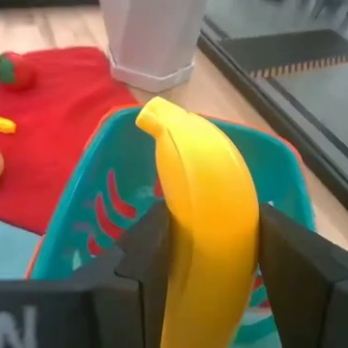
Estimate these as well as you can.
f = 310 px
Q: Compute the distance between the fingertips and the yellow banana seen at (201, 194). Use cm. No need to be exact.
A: 2 centimetres
